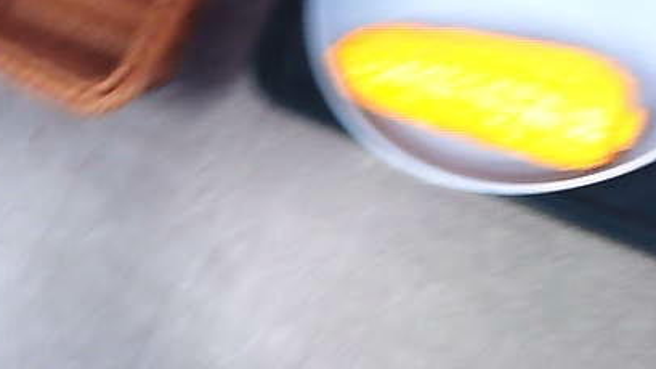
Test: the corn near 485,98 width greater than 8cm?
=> No
